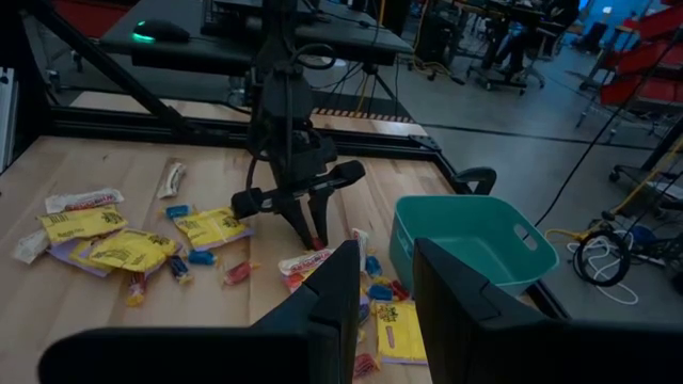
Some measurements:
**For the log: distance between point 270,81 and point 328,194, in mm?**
165

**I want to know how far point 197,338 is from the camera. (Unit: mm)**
36

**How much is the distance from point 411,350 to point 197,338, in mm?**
391

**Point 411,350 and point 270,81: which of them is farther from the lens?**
point 270,81

